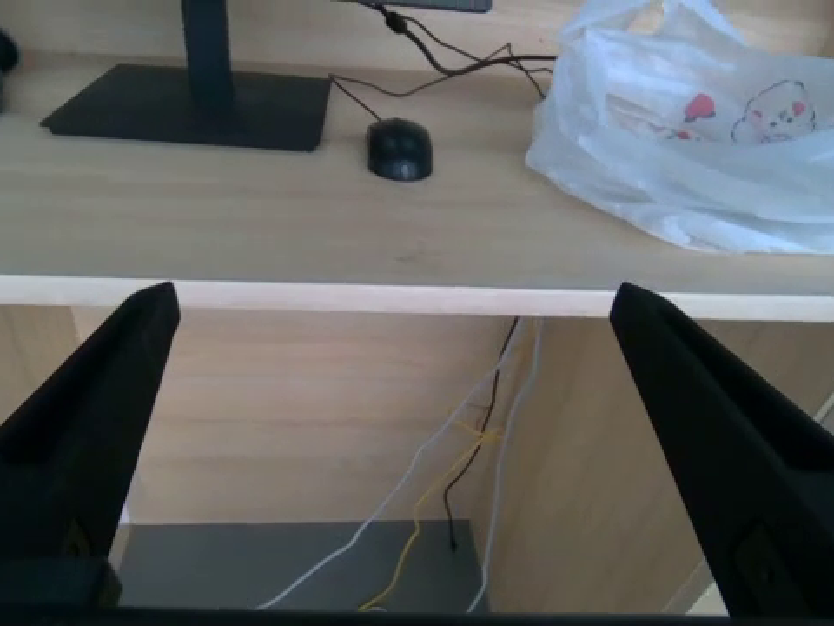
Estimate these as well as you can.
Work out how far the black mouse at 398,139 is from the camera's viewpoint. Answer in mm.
Measured from the camera, the black mouse at 398,139 is 443 millimetres away.
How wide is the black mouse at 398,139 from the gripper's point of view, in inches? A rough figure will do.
In reality, the black mouse at 398,139 is 2 inches wide.
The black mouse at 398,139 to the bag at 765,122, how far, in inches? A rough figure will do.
The black mouse at 398,139 and the bag at 765,122 are 14 inches apart.
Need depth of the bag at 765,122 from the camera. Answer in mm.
In this image, the depth of the bag at 765,122 is roughly 520 millimetres.
